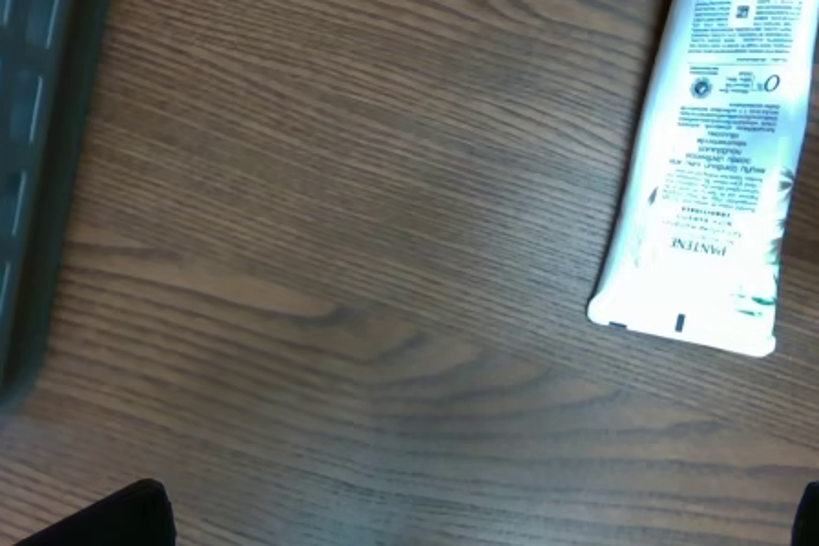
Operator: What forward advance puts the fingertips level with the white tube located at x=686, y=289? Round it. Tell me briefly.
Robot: Approximately 15 centimeters.
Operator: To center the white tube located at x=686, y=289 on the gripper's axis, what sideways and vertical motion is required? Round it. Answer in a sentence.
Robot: Shift 9 centimeters to the right and 3 centimeters down.
